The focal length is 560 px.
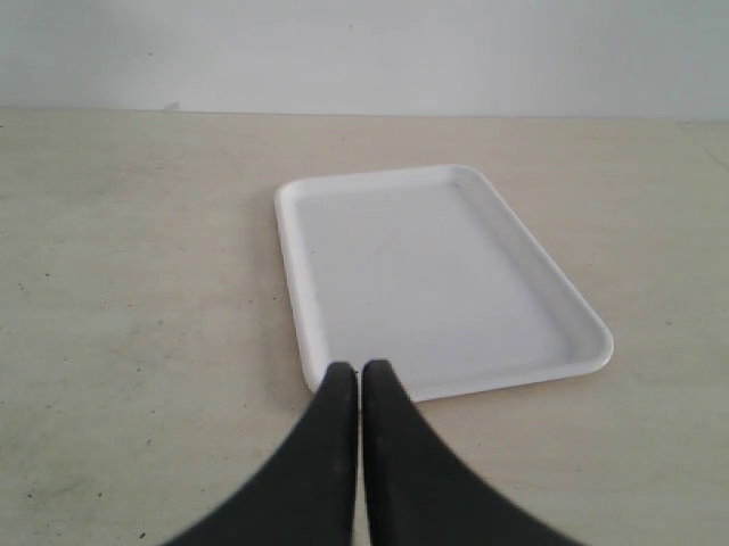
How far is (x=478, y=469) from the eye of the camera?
29.7 cm

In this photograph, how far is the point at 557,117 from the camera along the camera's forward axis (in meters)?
0.68

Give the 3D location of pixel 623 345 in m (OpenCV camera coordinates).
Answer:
(0.172, 0.064, 0.373)

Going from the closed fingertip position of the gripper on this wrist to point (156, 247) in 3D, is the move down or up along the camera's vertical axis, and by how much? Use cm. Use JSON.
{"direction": "up", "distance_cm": 3.3}

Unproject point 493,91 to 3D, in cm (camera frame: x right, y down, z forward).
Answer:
(15.4, -18.5, 66.3)

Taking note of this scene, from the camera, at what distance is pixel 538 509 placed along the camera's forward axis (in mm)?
280

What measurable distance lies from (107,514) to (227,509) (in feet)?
0.83

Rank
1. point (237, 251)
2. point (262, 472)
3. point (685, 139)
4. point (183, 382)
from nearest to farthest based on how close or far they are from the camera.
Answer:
point (262, 472) < point (183, 382) < point (237, 251) < point (685, 139)

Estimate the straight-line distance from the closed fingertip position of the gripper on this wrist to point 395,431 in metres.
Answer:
0.04

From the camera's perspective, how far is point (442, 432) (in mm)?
314

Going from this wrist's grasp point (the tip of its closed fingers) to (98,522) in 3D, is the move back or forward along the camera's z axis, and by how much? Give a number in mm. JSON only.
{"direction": "forward", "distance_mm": 150}

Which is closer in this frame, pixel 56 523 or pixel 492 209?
pixel 56 523

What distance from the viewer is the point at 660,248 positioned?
0.47 metres

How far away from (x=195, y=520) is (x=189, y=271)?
20.0 cm

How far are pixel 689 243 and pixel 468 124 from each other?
0.931 feet

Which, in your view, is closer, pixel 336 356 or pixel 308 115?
pixel 336 356

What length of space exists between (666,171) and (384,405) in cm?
58.1

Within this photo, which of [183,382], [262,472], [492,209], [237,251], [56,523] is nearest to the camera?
[262,472]

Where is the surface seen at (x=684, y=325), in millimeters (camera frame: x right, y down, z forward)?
(221, 53, 390)

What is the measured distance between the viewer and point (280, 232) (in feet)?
1.51

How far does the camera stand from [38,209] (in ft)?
1.62

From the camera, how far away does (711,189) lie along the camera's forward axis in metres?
0.55

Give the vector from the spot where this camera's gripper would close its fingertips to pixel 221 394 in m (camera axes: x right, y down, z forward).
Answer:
(-0.083, 0.054, 0.213)

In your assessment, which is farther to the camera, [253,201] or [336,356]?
[253,201]

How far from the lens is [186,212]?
0.50m

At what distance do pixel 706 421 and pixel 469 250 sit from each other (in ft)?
0.65

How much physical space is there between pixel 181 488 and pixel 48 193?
349 millimetres
